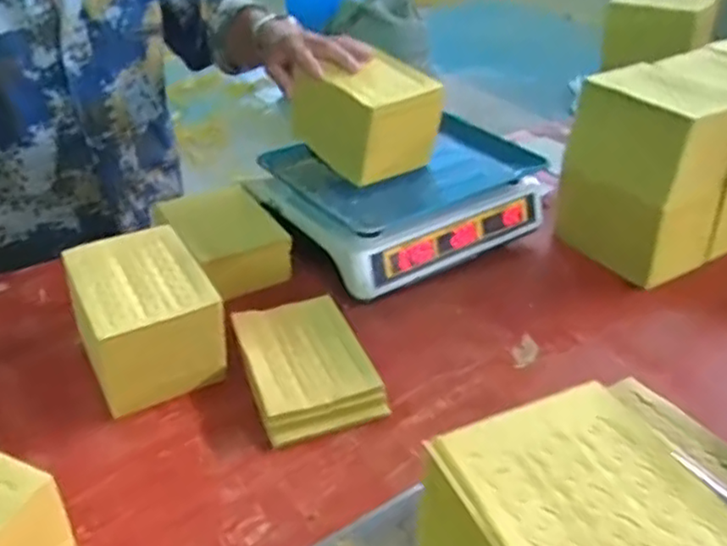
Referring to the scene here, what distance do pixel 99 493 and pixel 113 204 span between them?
0.527 m

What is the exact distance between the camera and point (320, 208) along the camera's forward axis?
774 mm

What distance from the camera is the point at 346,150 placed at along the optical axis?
82.4 cm

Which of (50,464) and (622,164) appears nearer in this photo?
(50,464)

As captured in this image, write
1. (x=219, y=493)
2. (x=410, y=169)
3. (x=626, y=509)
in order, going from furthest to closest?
(x=410, y=169)
(x=219, y=493)
(x=626, y=509)

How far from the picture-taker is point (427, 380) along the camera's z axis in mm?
689

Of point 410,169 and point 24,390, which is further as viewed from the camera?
point 410,169

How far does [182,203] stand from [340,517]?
469 mm

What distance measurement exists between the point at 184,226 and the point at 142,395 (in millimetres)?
283

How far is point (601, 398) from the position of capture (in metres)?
0.386

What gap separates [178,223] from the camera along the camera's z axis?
85.4cm

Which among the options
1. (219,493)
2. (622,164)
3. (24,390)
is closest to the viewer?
(219,493)

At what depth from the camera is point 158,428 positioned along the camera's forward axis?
631mm

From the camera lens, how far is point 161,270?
671 millimetres

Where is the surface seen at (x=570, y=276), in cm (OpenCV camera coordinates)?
(26.1, 0.5, 84.4)

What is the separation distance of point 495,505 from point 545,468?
39mm

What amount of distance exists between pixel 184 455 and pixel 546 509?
378 millimetres

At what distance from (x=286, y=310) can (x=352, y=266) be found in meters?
0.089

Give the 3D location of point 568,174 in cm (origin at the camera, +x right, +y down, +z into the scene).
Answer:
(25.8, -12.4, 84.3)

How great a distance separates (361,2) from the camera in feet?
9.069

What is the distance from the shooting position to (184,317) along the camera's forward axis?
0.620 metres

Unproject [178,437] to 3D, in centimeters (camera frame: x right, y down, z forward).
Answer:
(-17.2, 15.2, 62.3)

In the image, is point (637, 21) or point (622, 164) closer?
point (622, 164)
